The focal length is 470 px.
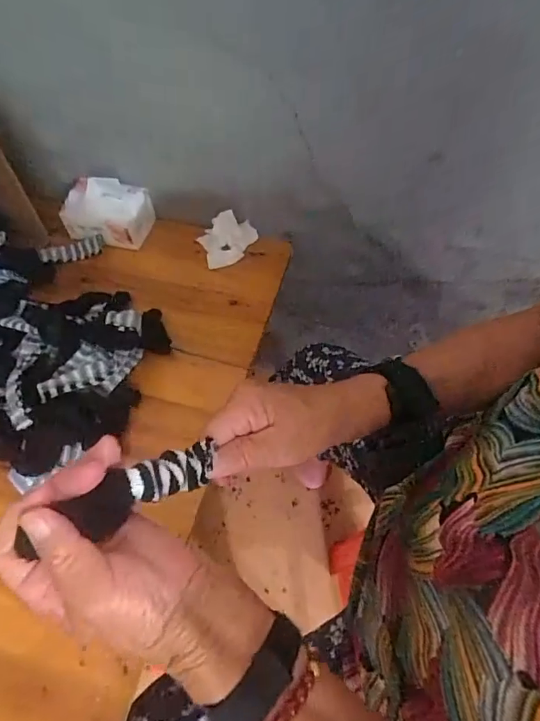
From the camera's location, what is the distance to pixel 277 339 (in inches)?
39.40

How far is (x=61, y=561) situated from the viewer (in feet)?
0.784

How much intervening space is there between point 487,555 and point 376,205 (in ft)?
1.885

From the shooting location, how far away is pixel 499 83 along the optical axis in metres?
0.501

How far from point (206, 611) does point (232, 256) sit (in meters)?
0.614

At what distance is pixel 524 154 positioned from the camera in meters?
0.573

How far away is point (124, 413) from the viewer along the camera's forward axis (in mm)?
636

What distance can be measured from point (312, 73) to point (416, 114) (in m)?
0.135

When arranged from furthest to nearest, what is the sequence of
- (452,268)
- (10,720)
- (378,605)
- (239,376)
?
(452,268)
(239,376)
(10,720)
(378,605)

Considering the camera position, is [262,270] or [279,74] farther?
[262,270]

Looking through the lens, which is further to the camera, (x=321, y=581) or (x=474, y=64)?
(x=321, y=581)

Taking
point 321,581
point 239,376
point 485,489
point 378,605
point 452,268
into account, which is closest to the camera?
point 485,489

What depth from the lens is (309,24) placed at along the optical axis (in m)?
0.436

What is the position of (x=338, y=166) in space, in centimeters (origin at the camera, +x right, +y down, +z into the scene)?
(10.0, -28.4, 68.1)

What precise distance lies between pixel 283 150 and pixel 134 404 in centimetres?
41.3

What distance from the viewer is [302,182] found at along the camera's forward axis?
0.716m

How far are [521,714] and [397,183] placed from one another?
2.054 ft

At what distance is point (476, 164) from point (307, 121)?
0.738ft

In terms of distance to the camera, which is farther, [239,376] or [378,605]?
[239,376]

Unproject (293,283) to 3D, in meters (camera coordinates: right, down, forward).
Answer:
(0.046, -0.146, 0.891)

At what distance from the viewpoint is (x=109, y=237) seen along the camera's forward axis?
2.619 feet

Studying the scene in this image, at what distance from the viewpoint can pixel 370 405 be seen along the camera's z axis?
33.8 centimetres

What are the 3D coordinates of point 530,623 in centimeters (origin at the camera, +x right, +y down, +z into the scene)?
(12.3, 12.4, 22.0)
